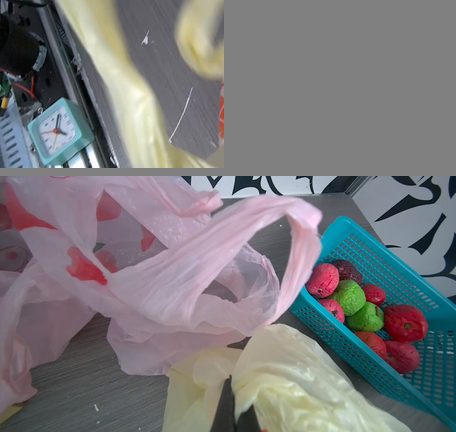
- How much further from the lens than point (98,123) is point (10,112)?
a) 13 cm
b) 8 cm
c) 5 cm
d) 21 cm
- b
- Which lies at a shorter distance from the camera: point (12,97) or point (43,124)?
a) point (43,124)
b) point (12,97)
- a
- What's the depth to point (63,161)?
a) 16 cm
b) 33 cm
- b
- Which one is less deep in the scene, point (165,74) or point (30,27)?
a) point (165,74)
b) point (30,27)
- a
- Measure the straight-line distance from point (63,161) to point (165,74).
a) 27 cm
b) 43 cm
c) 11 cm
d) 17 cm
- d
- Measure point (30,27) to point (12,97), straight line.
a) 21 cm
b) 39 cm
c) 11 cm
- c
